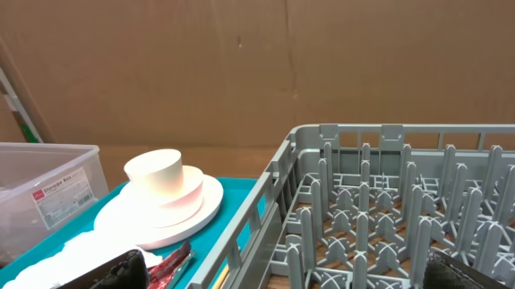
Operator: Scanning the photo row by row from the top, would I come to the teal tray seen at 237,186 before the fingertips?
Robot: yes
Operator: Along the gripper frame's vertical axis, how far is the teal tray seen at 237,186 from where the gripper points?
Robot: down by 174 millimetres
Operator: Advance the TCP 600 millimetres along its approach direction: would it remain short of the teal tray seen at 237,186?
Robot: no
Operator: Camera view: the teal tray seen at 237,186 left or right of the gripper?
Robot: left
